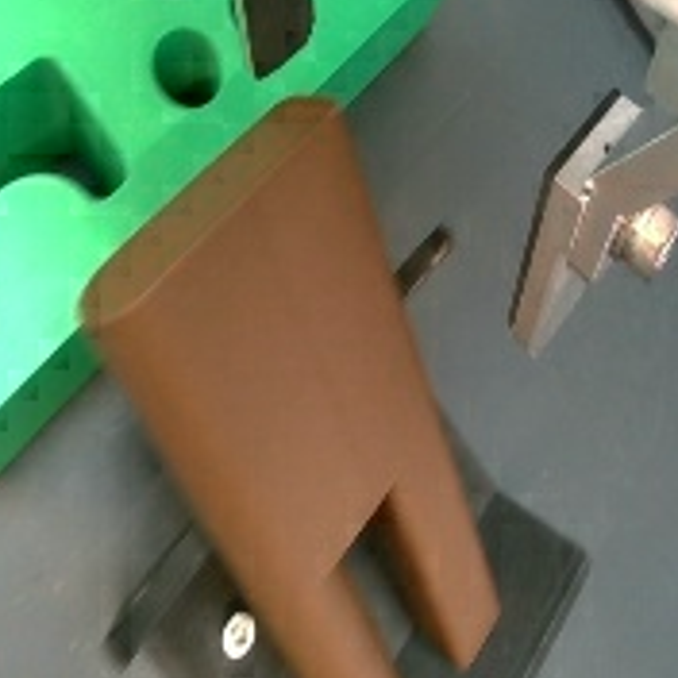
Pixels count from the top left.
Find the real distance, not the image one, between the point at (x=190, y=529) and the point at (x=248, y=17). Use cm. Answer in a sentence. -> As the crow flies, the point at (x=190, y=529) to the point at (x=248, y=17) is 9.9 cm.
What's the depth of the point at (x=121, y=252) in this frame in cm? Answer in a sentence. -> The distance from the camera to the point at (x=121, y=252) is 12.7 cm.
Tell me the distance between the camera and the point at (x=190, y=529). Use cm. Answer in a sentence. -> Relative to the camera, the point at (x=190, y=529) sits at a depth of 15.8 cm.
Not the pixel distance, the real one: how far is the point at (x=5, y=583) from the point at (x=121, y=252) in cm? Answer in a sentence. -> The distance from the point at (x=5, y=583) to the point at (x=121, y=252) is 11.6 cm.
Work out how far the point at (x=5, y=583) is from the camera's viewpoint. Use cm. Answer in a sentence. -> Measured from the camera, the point at (x=5, y=583) is 19.8 cm away.
